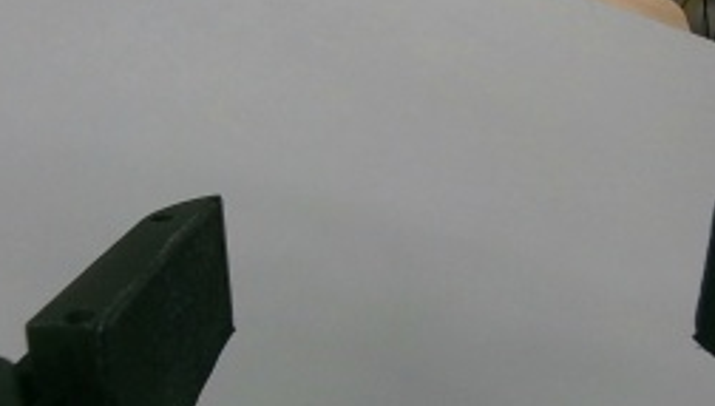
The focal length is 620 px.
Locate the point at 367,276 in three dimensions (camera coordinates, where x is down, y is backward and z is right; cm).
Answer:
(2.4, -20.1, 0.4)

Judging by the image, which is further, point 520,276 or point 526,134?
point 526,134

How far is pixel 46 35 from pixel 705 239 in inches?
10.88

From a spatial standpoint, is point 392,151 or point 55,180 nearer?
point 55,180

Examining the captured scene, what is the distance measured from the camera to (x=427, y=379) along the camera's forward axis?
7.12 inches

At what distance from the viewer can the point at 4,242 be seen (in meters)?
0.19

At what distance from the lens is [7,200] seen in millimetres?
195

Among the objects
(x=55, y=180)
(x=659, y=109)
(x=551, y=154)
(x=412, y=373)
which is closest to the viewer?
(x=412, y=373)

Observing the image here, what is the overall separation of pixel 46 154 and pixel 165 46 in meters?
0.07

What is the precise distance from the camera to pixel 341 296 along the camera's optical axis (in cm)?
19.4

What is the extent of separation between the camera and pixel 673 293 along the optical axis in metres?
0.22

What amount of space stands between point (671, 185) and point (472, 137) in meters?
0.09

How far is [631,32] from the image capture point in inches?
13.87

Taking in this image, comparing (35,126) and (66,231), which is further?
(35,126)

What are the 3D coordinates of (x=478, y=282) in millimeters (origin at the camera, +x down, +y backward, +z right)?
(27, -208, 41)

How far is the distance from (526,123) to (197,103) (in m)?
0.14

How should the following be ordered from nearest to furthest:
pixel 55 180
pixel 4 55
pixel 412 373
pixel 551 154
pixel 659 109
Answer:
pixel 412 373 → pixel 55 180 → pixel 4 55 → pixel 551 154 → pixel 659 109

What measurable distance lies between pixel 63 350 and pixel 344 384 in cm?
11.7

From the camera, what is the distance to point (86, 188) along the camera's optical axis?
0.20 metres

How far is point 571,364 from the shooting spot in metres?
0.19

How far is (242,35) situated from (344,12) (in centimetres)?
5.6

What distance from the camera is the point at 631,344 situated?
0.20 m

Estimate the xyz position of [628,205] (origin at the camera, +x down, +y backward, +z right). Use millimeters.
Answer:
(1, -249, 114)
